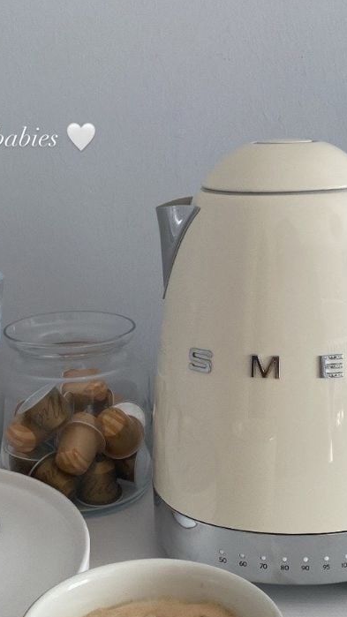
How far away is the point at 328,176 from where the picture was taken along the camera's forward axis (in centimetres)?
48

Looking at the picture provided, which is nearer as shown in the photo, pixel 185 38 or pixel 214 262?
pixel 214 262

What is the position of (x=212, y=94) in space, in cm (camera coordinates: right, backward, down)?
(3, -71, -19)

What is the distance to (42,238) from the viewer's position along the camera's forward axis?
74 cm

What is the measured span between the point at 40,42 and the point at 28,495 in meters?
0.38

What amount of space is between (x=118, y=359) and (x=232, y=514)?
0.22 metres

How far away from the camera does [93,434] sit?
24.9 inches

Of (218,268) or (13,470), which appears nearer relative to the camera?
(218,268)

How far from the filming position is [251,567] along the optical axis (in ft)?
1.62

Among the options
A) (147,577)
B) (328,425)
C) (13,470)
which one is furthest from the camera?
(13,470)

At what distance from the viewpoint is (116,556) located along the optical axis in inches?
22.7

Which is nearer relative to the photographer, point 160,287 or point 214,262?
point 214,262

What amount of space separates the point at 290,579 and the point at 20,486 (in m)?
0.24

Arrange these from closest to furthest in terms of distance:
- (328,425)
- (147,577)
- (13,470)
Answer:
(147,577) < (328,425) < (13,470)

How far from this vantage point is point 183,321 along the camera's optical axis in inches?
19.8

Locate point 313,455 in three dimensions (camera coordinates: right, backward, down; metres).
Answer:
(0.08, -0.47, 0.09)

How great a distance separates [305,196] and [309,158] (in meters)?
0.03

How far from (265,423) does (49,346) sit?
238 mm

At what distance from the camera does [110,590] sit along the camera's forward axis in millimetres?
396

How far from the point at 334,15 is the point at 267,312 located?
35 centimetres

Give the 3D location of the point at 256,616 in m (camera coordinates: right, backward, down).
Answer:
(0.04, -0.37, 0.14)

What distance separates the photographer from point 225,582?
15.3 inches

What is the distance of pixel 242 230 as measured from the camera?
18.7 inches
